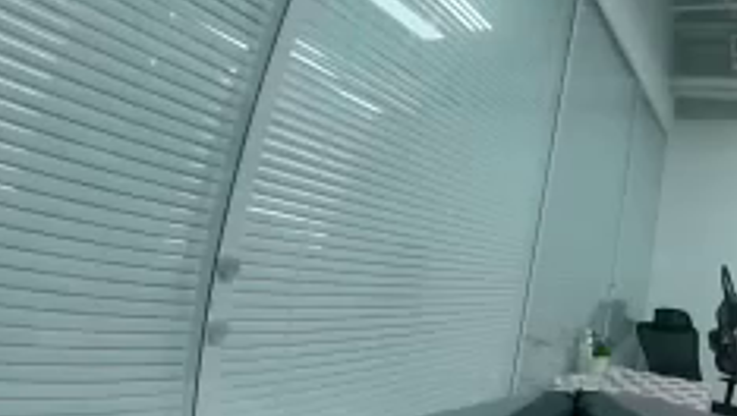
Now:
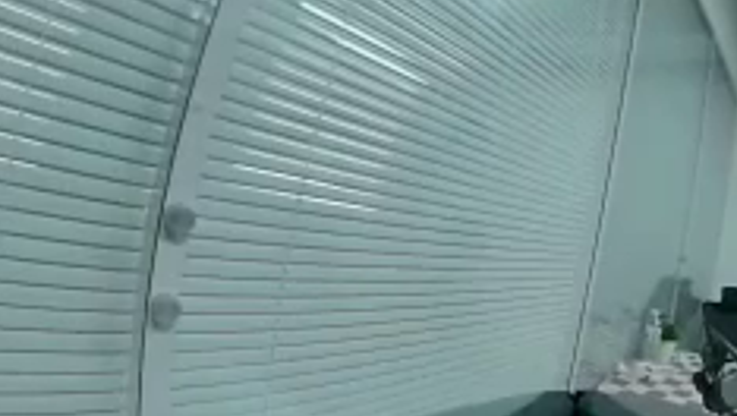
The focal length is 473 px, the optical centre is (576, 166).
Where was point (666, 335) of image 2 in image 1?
[597, 353]
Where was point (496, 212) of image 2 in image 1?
[447, 245]
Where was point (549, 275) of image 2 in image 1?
[491, 296]
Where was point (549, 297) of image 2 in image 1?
[491, 315]
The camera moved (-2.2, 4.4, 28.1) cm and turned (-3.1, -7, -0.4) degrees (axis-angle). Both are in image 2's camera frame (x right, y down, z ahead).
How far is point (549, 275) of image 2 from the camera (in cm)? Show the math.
Same point in image 1: (491, 296)
Lens distortion: small
Corrected for the turn = (491, 296) rotated by (3.1, 7, 0.4) degrees = (550, 267)
Parallax in y = 267 − 275 = -8 px, too small to triangulate
Estimated depth ≈ 126.0 cm
